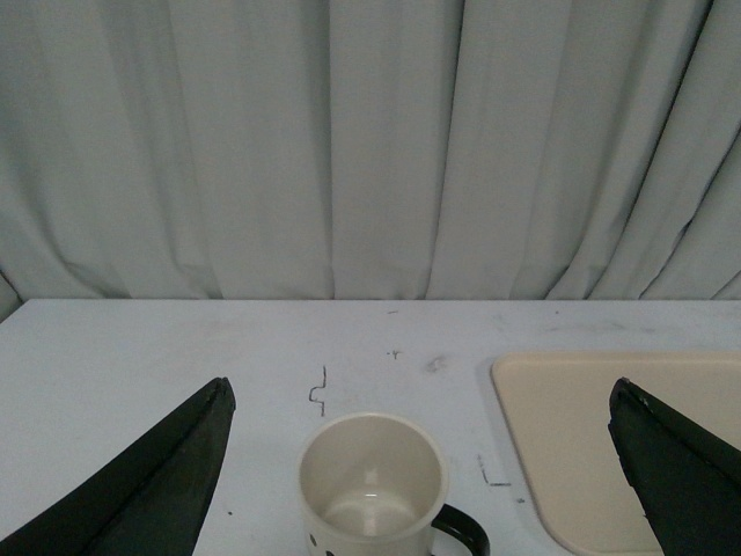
Operator: What translation, sideways and vertical only, points the jaws at the mug?
A: left by 7 millimetres, up by 227 millimetres B: left by 7 millimetres, down by 227 millimetres
Robot: B
Operator: alignment move for the handle?
A: right by 40 millimetres, up by 186 millimetres B: left by 40 millimetres, up by 186 millimetres C: left by 40 millimetres, down by 186 millimetres D: right by 40 millimetres, down by 186 millimetres
Robot: D
Operator: Distance from the jaw tips to the handle along the approach axis?
A: 87 millimetres B: 155 millimetres
Robot: A
Operator: What's the z-distance of the mug from the camera?
A: 735 millimetres B: 3230 millimetres C: 350 millimetres D: 1540 millimetres
Robot: C
